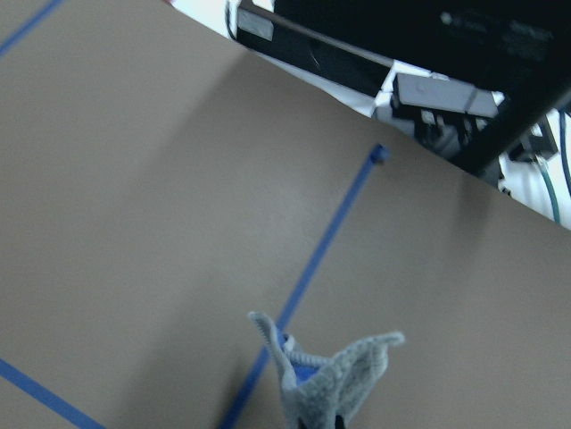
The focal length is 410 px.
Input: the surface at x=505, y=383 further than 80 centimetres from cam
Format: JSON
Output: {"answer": false}
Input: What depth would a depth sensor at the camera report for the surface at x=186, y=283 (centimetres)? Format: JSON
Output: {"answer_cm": 37.2}
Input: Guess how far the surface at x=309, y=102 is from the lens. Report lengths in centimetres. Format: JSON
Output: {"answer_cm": 45.6}
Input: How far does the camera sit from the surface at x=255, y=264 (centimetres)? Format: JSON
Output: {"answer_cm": 38.6}
